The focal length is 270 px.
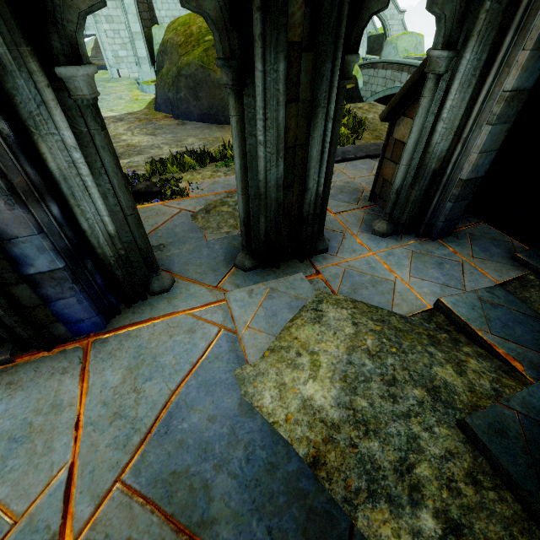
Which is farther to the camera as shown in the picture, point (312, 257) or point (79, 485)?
point (312, 257)

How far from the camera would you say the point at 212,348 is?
2.73m

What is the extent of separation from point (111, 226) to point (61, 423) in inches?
67.3

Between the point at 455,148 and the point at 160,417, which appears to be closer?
the point at 160,417

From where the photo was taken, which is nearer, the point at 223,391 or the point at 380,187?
the point at 223,391

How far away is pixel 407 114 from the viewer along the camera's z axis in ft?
12.5

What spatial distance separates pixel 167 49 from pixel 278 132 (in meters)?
12.4

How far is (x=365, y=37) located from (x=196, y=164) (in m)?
31.2

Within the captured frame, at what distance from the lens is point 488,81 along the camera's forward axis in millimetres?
2789

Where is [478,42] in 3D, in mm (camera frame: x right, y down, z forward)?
(2057, -2240, 2660)

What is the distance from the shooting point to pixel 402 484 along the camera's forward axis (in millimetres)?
1797

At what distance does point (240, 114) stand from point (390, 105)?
8.96ft

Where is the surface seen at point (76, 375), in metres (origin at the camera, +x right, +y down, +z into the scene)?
(-1.81, 0.98, 2.52)

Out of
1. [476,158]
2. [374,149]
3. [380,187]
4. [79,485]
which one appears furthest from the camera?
[374,149]

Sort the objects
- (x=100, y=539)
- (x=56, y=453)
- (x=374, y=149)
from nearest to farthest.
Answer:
1. (x=100, y=539)
2. (x=56, y=453)
3. (x=374, y=149)

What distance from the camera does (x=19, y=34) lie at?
1589 mm

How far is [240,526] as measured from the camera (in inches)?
69.5

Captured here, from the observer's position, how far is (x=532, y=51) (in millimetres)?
2574

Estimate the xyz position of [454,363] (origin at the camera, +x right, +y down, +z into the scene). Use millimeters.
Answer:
(1631, 825, 2389)

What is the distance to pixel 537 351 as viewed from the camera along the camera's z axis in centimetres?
259

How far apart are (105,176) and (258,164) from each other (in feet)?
4.49

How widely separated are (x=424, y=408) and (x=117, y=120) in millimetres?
13143

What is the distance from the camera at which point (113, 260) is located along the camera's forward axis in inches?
106
